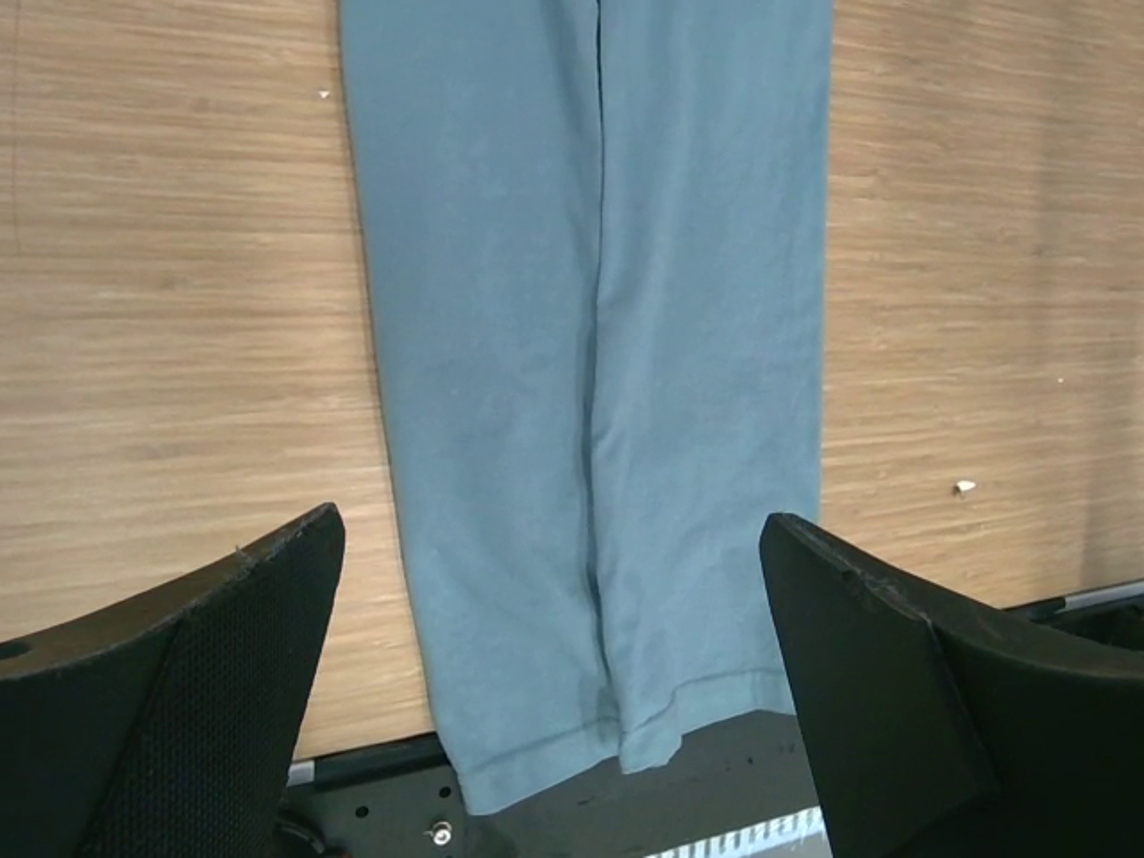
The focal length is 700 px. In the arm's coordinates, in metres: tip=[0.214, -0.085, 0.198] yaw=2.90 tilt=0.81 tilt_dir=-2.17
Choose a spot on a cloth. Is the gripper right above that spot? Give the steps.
Cloth: pixel (594, 177)
Spot straight below the gripper: (419, 420)
Gap right in the picture ≈ 0.085 m
Gap up in the picture ≈ 0.114 m
Picture right, in the arm's axes = (cos(yaw), sin(yaw)) = (cos(2.90), sin(2.90)) = (-0.971, 0.239)
Picture up, in the arm's axes = (-sin(yaw), cos(yaw)) = (-0.239, -0.971)
Move = gap right * picture right + gap up * picture up = 0.085 * (-0.971, 0.239) + 0.114 * (-0.239, -0.971) = (-0.110, -0.090) m
Target = tip + move = (0.214, -0.085) + (-0.110, -0.090) = (0.104, -0.175) m
Length of the move = sqrt((-0.110)^2 + (-0.090)^2) = 0.142 m
Lined up (within 0.02 m)? 0.142 >= 0.02, so no
